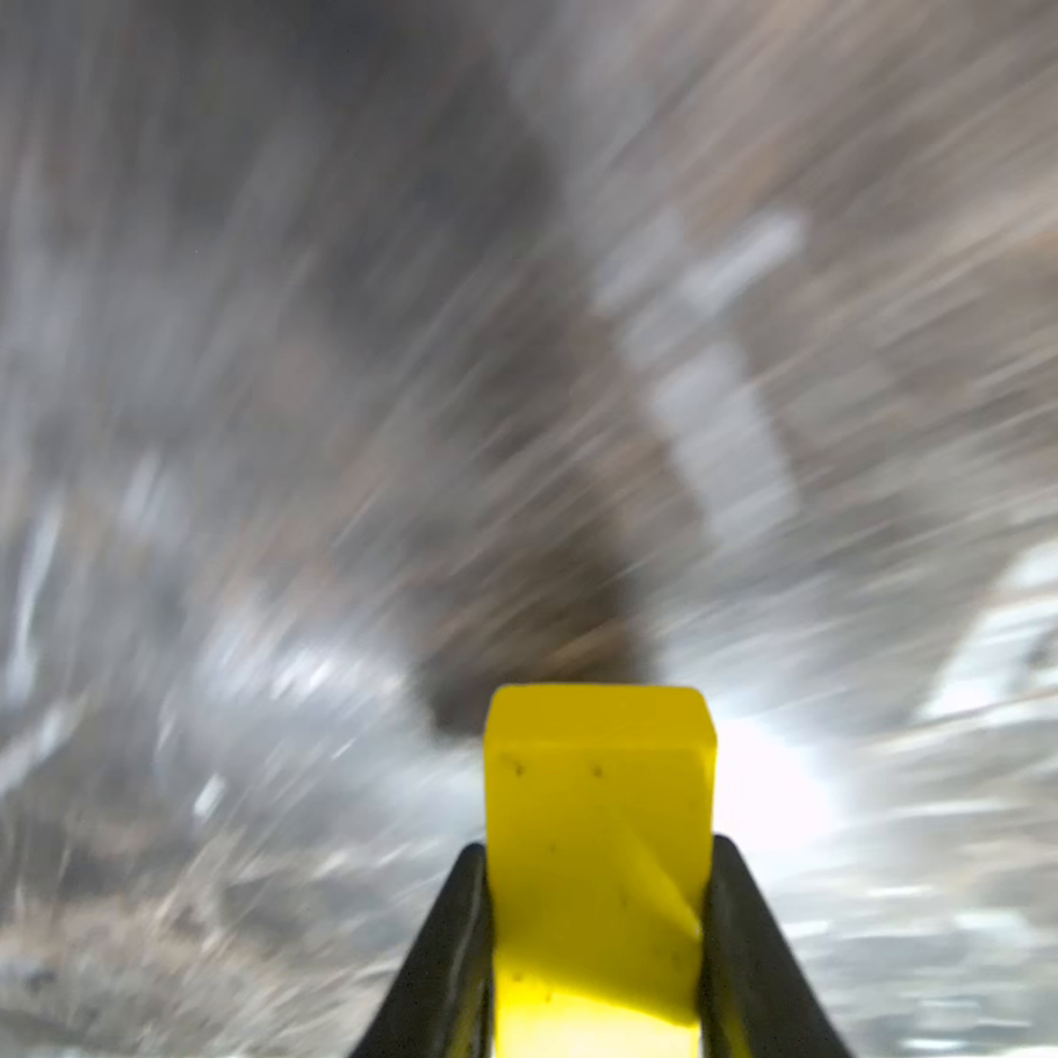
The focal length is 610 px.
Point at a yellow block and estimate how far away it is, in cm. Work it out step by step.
Pixel: (600, 758)
Edges: (489, 881), (706, 881)
Apparent size = 706 − 489 = 217 px
Actual size ≈ 2.9 cm
Depth = focal length × actual size ÷ apparent size = 610 × 2.9 ÷ 217 = 8.2 cm
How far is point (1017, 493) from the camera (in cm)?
11.1
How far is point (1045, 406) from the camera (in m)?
0.108
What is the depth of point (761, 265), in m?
0.098
